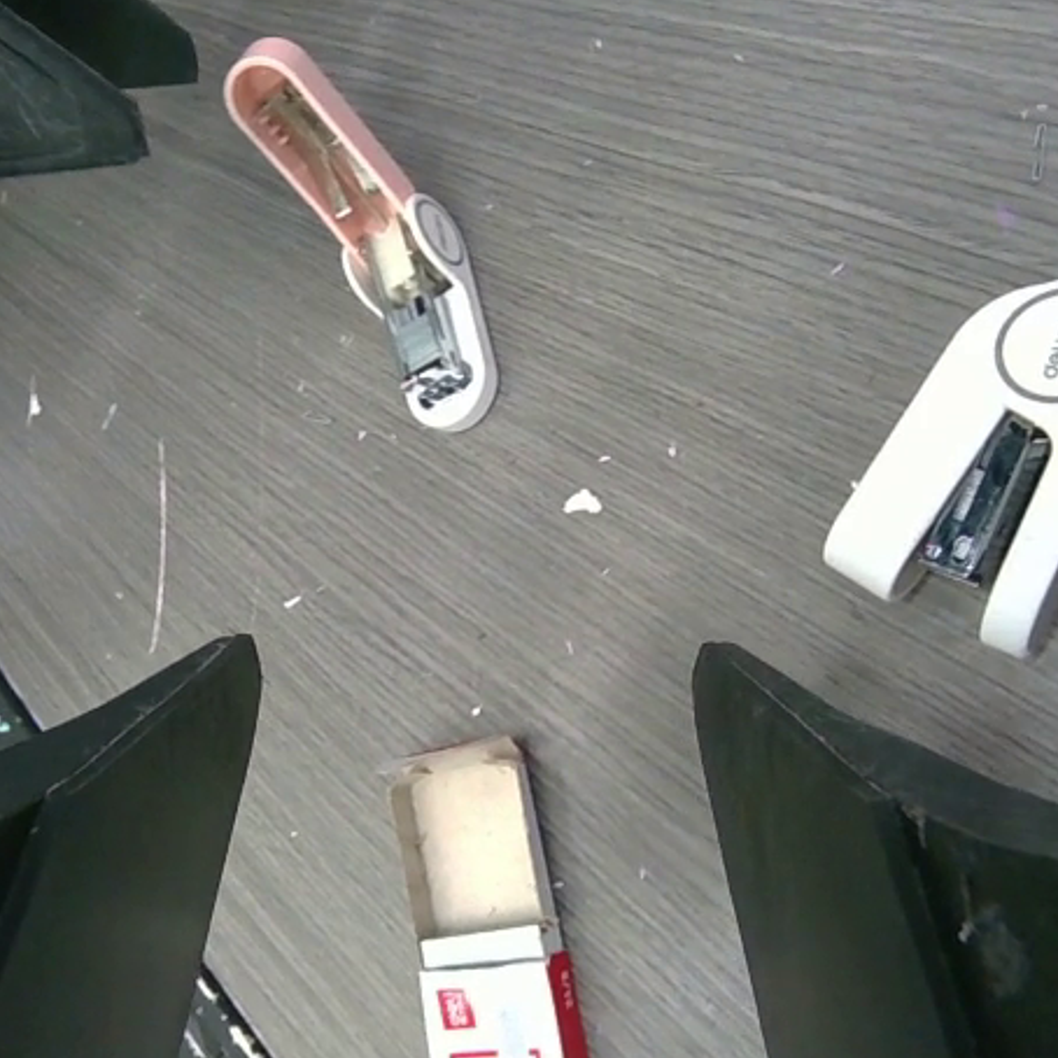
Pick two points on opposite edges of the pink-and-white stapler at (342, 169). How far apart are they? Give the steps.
True size ≈ 11.0 cm
Edge pixels: (263, 39), (488, 409)
Apparent size = sqrt((488 - 263)^2 + (409 - 39)^2) = 433 px
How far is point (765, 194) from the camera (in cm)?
22.2
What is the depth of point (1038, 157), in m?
0.188
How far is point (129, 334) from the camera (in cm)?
36.5
